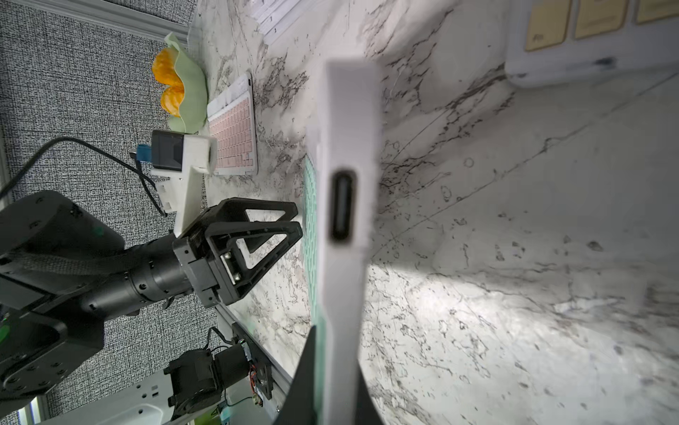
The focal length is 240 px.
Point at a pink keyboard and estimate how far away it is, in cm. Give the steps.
Pixel: (230, 127)
Edge pixels: (229, 110), (235, 166)
Size in pixels = √((235 - 229)² + (166 - 110)²) = 56 px
True size ≈ 10.0 cm
Distance from the camera = focal length · true size / size in pixels = 240 · 10.0 / 56 = 42.9 cm
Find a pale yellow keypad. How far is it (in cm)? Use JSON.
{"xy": [599, 13], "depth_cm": 10.0}
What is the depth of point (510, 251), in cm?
13.3
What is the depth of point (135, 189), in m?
0.66
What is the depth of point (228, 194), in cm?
51.9
